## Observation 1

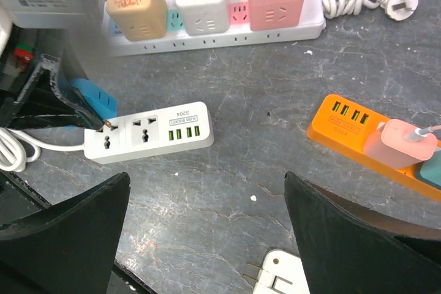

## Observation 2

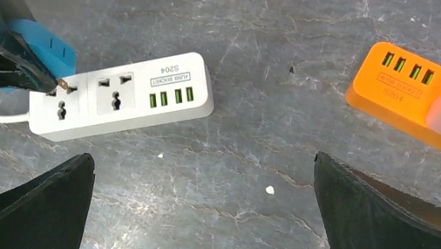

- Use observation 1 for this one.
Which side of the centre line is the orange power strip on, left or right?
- right
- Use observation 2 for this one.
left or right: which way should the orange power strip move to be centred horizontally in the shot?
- left
